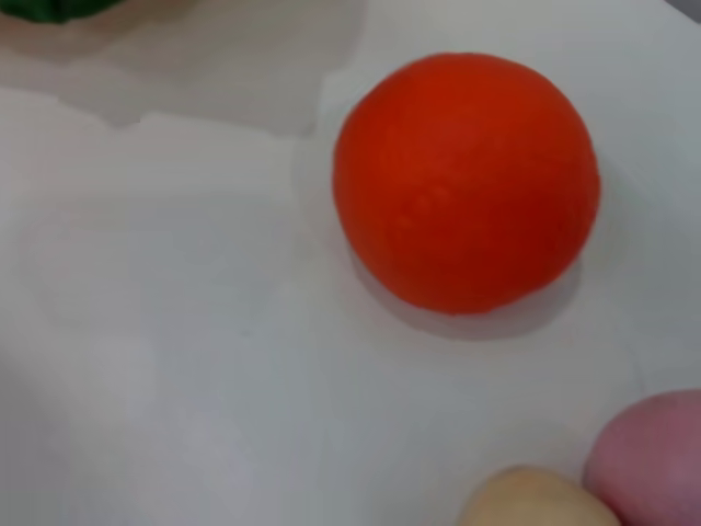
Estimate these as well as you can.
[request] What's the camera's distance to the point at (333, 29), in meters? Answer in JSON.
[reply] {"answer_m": 0.278}
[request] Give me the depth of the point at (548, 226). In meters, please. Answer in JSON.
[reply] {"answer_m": 0.195}
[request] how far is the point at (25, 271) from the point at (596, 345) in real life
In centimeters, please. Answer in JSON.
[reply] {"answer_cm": 20.6}
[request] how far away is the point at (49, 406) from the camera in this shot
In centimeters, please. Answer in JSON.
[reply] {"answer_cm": 22.5}
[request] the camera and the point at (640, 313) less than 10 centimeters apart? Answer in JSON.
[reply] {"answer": false}
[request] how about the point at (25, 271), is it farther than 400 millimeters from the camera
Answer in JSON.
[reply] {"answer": false}
